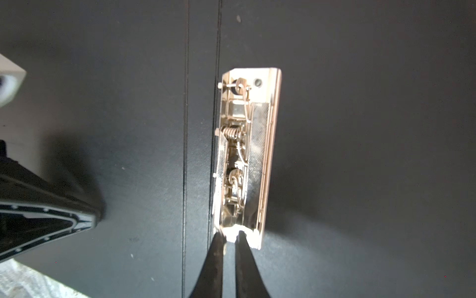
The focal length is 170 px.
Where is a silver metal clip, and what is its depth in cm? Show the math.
Location: (250, 87)
Edge pixels: (231, 241), (251, 68)
Size in pixels = sqrt((251 - 231)^2 + (241 - 68)^2) = 174 px
True size ≈ 10.5 cm
Distance from the camera = focal length * true size / size in pixels = 170 * 10.5 / 174 = 10.3 cm
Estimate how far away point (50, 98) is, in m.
0.148
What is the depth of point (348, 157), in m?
0.095
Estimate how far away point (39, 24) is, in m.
0.141
